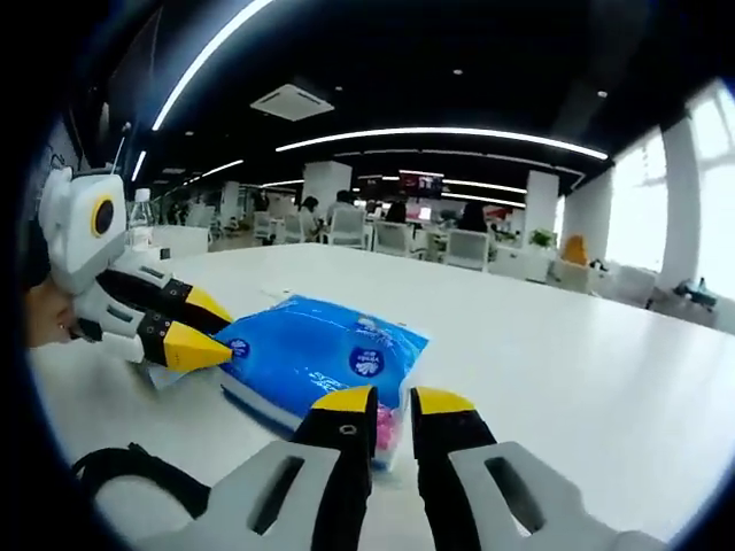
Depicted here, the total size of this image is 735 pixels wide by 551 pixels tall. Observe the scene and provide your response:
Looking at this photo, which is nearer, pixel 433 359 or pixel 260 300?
pixel 433 359

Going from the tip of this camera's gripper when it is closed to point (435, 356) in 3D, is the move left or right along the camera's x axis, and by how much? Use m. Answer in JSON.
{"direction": "right", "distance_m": 0.040}

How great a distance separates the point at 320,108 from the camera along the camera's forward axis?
2.72 metres

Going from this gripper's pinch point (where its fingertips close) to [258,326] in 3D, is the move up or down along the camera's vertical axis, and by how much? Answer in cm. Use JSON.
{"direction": "up", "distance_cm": 2.3}

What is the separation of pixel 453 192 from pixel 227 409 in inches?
213.41

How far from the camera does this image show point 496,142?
3648 mm

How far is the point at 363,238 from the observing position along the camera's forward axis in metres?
3.03

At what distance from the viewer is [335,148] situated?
454.1 cm

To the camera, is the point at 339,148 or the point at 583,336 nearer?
the point at 583,336

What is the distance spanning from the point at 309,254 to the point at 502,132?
3.85m

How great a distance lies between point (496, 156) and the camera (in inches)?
160.41

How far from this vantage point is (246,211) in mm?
4537

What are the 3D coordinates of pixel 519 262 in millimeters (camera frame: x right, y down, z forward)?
(1602, -220, 2684)

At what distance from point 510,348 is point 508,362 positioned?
0.04m

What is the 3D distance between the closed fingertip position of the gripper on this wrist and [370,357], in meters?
0.03

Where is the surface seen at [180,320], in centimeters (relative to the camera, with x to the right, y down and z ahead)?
(-16.5, 3.2, 14.0)

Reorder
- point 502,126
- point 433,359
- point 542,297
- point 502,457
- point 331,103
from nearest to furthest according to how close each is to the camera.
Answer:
point 502,457 < point 433,359 < point 542,297 < point 331,103 < point 502,126

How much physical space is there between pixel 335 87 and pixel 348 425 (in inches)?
145.42

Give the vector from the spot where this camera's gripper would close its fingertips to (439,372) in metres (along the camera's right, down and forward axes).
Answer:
(0.038, 0.034, 0.096)

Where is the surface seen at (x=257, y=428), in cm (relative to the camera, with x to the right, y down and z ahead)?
(-8.7, 9.9, 12.4)

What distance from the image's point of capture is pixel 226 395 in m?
0.14

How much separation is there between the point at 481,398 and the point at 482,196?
5277 mm

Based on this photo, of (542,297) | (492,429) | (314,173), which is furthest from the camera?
(314,173)

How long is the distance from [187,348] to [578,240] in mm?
3892

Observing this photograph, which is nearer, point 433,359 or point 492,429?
point 492,429

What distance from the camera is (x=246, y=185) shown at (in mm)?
4491

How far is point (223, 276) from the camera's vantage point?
45.0 cm
